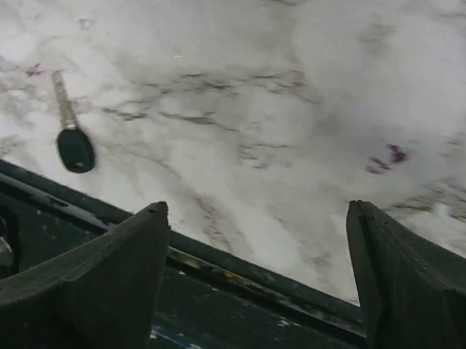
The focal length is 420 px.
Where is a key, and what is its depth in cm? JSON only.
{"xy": [74, 145], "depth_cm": 25.9}
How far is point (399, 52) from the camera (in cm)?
17.3
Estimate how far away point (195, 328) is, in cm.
28.8
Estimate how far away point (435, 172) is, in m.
0.186
